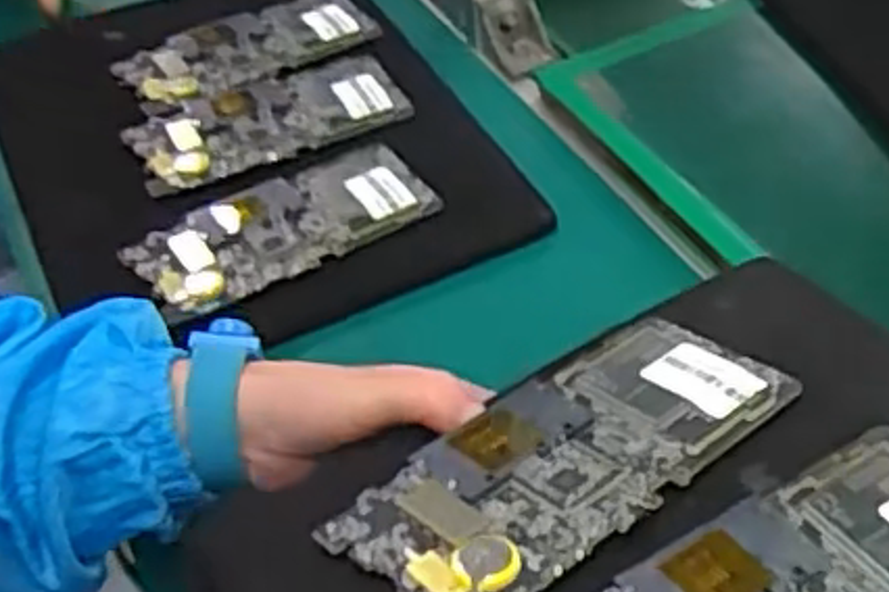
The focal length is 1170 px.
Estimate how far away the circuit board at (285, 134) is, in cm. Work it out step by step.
Edges: (138, 164), (392, 83)
Physical size ≈ 15.7 cm
Size in pixels = √((392 - 138)² + (164 - 83)²) = 267 px
Depth = focal length · physical size / size in pixels = 1170 · 15.7 / 267 = 68.8 cm
